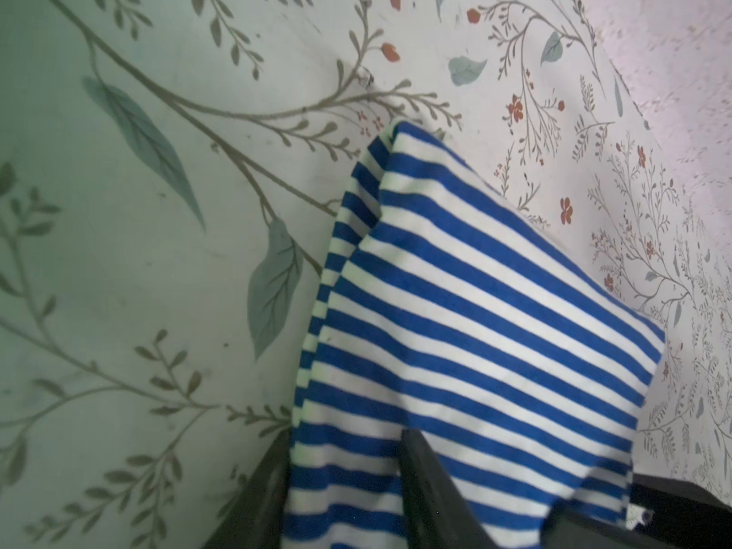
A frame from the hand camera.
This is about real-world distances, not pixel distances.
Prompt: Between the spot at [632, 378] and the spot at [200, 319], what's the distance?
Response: roughly 177 millimeters

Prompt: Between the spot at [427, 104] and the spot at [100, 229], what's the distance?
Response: roughly 125 millimeters

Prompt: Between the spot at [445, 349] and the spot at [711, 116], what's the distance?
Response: roughly 411 millimeters

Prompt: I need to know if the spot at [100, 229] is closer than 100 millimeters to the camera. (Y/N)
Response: Y

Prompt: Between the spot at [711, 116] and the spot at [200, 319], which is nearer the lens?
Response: the spot at [200, 319]

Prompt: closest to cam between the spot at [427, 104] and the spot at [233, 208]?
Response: the spot at [233, 208]

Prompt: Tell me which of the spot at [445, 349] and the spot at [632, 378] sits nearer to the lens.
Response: the spot at [445, 349]

